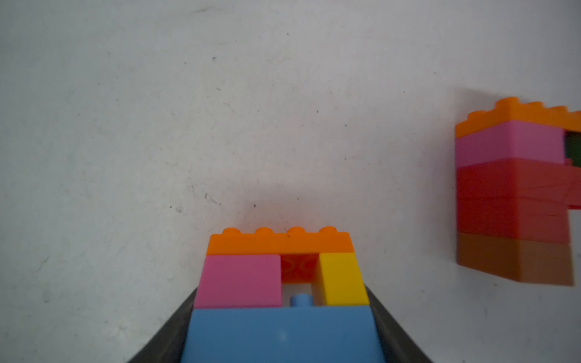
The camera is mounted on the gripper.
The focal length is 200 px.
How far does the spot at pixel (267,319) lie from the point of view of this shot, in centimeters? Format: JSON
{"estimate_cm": 6.9}

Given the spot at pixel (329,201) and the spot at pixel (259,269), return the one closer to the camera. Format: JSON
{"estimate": "spot at pixel (259,269)"}

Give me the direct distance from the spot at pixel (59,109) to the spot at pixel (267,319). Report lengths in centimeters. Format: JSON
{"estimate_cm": 15.3}

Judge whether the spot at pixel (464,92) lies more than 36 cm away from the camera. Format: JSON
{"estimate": false}

